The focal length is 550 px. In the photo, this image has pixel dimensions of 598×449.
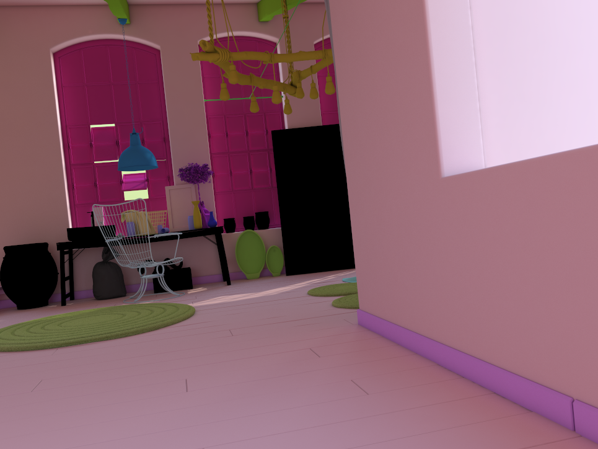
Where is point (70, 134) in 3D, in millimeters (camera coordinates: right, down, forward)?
(-3296, -1293, 7976)

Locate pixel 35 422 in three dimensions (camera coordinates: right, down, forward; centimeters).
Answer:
(-120, 90, 250)

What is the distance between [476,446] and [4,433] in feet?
6.46

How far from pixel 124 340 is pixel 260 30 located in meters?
5.68

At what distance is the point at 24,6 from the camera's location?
766 cm

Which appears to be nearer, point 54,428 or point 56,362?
point 54,428

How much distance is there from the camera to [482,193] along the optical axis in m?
2.24

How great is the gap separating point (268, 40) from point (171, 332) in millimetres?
5641

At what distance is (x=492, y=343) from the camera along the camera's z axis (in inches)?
89.5

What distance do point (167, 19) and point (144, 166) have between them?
7.40ft

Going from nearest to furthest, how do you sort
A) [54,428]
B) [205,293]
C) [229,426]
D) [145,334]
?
[229,426], [54,428], [145,334], [205,293]

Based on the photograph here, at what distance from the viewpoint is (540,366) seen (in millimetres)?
1982

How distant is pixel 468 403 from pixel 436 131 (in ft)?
3.98

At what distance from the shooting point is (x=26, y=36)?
7668 millimetres

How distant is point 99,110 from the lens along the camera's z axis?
26.5ft

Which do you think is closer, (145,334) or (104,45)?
(145,334)

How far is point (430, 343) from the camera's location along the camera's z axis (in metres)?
2.82

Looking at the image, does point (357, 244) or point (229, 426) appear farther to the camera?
point (357, 244)

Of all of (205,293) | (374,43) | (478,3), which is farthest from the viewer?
(205,293)

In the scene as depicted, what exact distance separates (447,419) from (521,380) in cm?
33

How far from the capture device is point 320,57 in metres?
5.44

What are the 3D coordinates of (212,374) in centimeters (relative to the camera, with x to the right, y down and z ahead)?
(-47, 82, 301)

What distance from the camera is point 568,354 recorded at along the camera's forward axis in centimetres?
183
